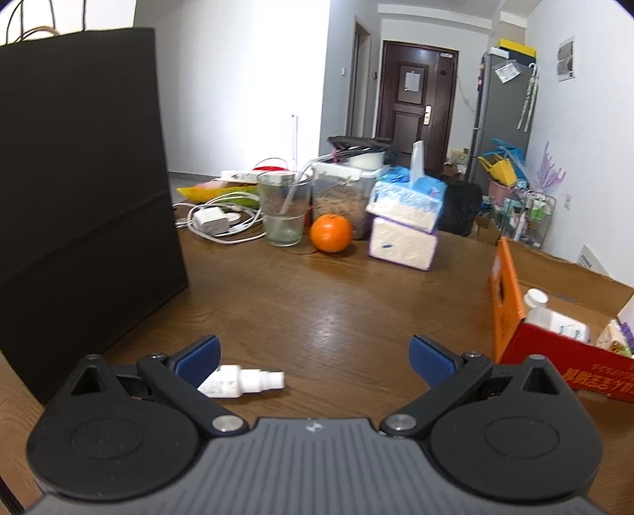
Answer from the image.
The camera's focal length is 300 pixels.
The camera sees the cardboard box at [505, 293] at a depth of 12.1 inches.
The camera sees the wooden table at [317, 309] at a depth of 13.6 inches.
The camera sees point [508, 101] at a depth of 80.9 inches.
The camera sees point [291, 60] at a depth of 88.2 inches.
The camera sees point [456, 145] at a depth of 152.7 inches.
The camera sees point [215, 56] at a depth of 96.3 inches.
